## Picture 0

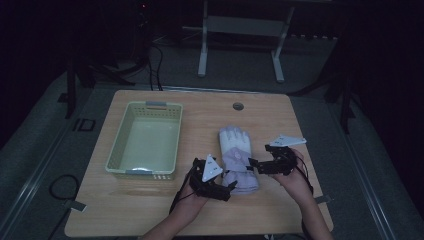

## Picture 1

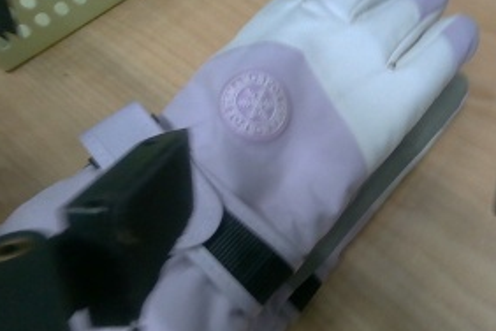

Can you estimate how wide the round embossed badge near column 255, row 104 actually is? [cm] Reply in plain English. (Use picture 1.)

About 2.7 centimetres, judging by the image.

